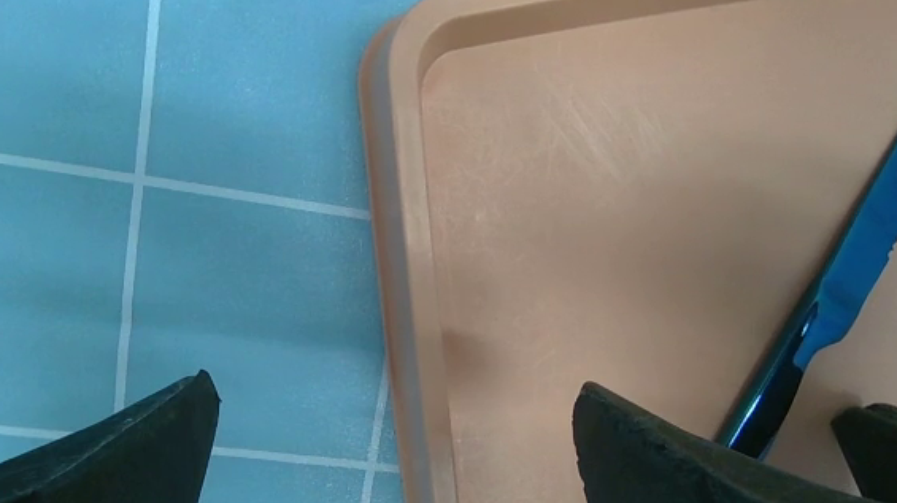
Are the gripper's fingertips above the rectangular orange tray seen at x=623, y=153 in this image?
no

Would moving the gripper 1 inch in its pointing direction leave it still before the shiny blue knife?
yes

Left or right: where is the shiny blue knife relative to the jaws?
right

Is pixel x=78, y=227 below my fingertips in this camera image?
no

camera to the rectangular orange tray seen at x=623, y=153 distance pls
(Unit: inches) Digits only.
7.2

